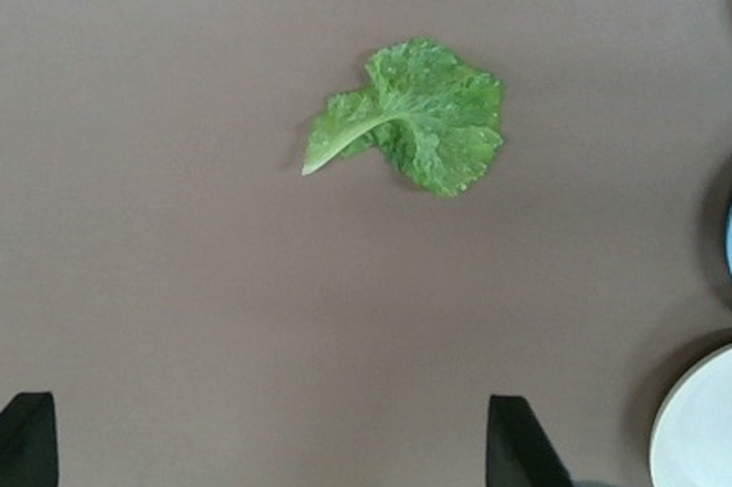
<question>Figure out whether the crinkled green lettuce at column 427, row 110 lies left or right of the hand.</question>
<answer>Right.</answer>
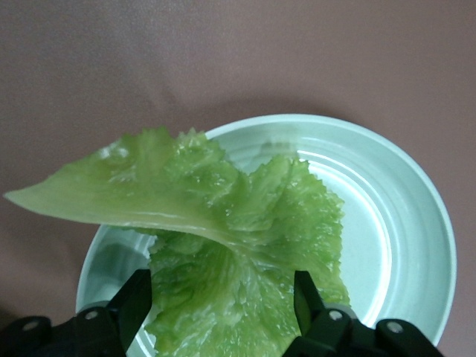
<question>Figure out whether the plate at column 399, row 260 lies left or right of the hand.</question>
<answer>Right.</answer>
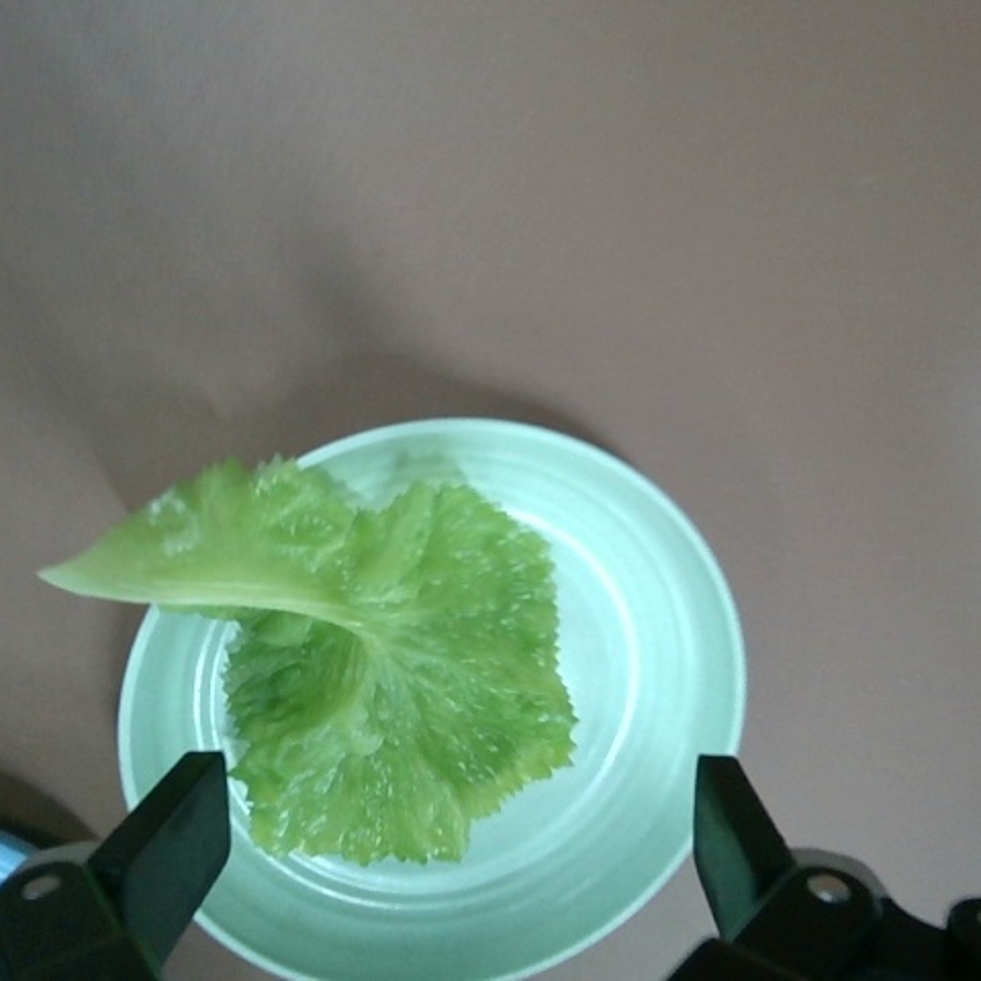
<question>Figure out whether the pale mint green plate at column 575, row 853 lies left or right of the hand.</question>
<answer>Right.</answer>
